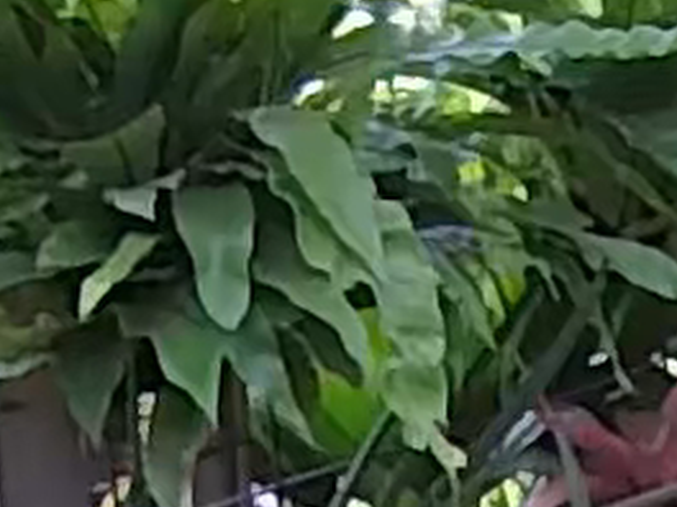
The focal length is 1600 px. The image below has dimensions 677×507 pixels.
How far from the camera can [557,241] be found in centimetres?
120.7

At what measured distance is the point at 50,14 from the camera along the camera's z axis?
3.691ft

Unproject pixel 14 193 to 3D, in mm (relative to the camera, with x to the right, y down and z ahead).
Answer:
(-223, -42, 1137)

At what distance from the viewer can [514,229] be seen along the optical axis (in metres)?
1.21

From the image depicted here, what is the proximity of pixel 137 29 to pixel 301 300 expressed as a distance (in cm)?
22.8

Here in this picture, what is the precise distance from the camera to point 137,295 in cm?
113.5

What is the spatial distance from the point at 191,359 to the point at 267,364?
0.07 m

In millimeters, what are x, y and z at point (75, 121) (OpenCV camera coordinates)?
(-186, -94, 1162)

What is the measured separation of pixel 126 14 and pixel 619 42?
34.6 cm

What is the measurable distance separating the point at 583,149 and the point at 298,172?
41.9cm

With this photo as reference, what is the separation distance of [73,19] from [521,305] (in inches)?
16.13

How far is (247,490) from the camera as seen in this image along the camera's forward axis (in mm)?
1627

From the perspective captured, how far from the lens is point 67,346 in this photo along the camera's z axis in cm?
113.2

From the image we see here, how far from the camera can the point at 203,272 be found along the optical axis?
1049 millimetres

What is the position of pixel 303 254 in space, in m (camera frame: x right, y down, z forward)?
(-0.022, 0.001, 1.064)

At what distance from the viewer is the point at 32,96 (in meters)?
1.16

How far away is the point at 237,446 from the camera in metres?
1.61
